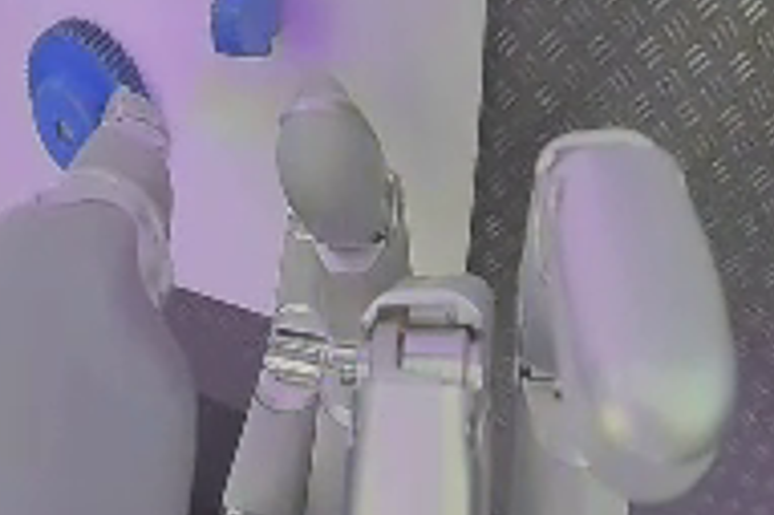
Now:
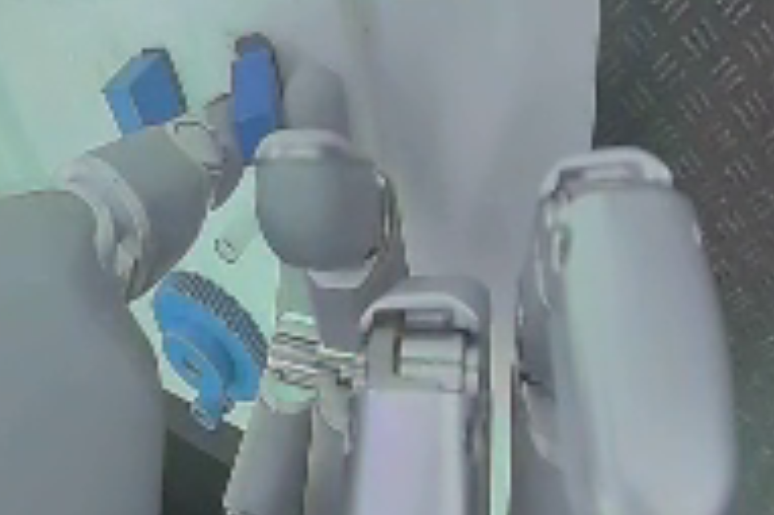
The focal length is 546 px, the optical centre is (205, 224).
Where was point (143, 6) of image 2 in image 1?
out of view
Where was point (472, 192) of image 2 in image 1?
out of view
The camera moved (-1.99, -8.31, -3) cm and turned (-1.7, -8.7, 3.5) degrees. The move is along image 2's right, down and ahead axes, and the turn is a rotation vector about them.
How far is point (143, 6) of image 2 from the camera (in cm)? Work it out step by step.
Match in image 1: out of view, so can't triangulate
Depth by eye ≈ 14.8 cm
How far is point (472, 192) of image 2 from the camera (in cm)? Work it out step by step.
Match in image 1: out of view, so can't triangulate
Depth by eye ≈ 12.4 cm
